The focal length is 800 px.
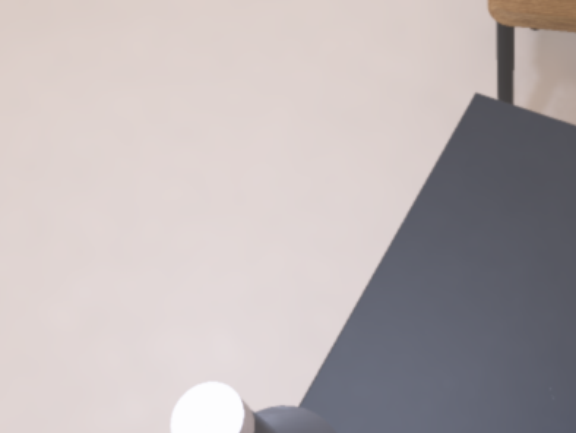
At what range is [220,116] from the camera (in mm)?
1754

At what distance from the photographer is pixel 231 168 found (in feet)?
5.50

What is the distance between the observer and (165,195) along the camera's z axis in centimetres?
168.4

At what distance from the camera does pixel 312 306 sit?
1.48 meters
